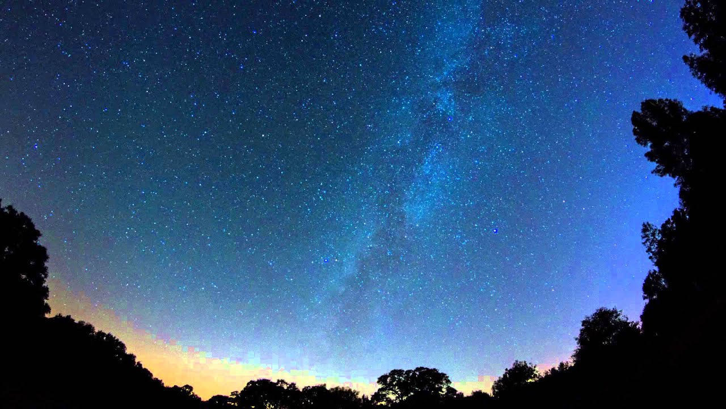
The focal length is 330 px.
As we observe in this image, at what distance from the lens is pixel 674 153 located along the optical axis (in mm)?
24875

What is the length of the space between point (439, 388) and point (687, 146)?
6636 cm

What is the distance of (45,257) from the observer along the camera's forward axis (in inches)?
1096

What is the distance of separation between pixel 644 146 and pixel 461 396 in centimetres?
6068

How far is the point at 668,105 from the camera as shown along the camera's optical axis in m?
25.6

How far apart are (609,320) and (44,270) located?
2639 inches

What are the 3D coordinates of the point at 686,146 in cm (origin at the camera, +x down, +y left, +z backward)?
(-432, -2405, -2420)

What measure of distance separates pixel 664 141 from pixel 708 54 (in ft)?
21.2

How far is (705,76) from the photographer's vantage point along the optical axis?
21.4m

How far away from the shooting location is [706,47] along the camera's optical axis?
21219 millimetres

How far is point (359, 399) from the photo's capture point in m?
77.8

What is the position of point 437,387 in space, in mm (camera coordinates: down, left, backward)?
(40472, -16377, -72062)

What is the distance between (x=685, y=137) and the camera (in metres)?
24.3

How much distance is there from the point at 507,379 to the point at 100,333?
2585 inches

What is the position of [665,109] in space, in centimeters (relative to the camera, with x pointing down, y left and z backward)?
(-743, -2375, -2561)

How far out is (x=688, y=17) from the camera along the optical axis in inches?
853

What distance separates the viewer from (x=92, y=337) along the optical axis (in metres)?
33.7

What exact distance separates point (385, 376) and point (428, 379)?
32.0ft
